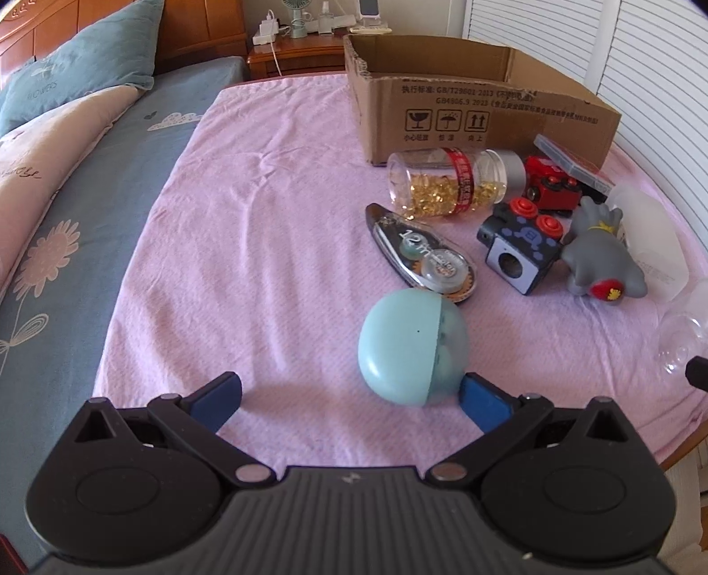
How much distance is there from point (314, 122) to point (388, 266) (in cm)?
20.4

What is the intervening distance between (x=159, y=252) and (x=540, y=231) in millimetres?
254

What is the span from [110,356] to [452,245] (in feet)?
0.72

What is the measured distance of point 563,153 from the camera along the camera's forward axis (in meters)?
0.21

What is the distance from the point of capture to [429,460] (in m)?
0.13

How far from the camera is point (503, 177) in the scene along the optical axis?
202mm

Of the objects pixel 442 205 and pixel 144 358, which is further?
pixel 442 205

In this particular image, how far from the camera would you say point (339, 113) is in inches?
12.82

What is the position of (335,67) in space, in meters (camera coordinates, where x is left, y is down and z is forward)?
(0.051, -0.638, 0.811)

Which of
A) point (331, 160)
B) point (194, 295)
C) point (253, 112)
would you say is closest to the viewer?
point (194, 295)

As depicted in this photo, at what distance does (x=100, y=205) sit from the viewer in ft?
1.25

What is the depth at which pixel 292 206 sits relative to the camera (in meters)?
0.23

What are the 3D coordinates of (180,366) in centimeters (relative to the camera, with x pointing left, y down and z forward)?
(9.2, 4.1, 15.6)

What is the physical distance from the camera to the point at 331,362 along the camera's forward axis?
0.16 metres

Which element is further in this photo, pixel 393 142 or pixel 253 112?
pixel 253 112

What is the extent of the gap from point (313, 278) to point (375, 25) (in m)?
1.13

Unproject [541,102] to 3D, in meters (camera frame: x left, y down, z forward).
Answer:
(-0.152, -0.151, 0.207)

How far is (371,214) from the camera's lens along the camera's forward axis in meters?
0.21

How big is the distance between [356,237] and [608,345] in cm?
17.7

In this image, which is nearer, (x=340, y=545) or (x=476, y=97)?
(x=340, y=545)

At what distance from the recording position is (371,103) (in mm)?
210

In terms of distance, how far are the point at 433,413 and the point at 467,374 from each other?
0.084 ft

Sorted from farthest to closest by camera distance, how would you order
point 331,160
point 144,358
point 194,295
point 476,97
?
point 331,160, point 476,97, point 194,295, point 144,358
